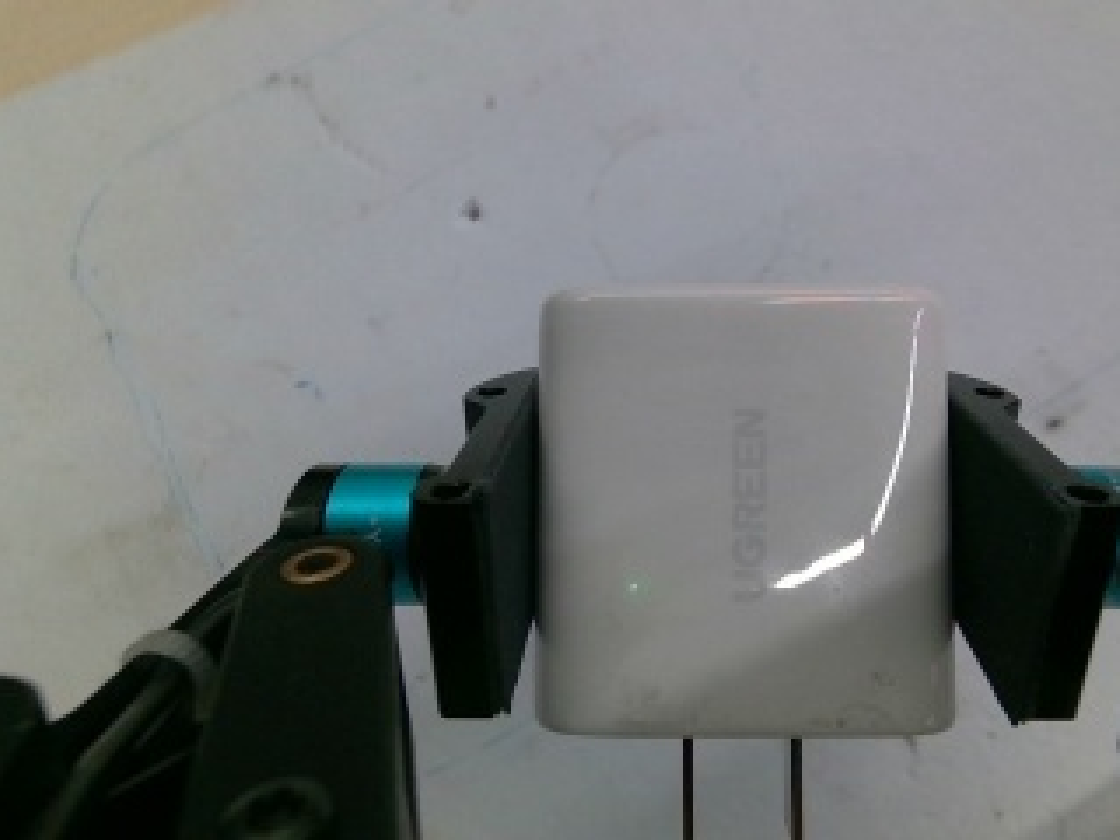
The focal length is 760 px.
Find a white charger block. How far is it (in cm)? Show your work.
Pixel: (750, 610)
Opposite edges: (745, 288), (745, 733)
Size in the image = 733 − 288 = 445 px
Physical size ≈ 5.5 cm
Depth = focal length × physical size / size in the image = 760 × 5.5 / 445 = 9.4 cm
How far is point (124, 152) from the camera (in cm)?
19.5
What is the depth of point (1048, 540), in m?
0.076
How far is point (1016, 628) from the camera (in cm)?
8.3
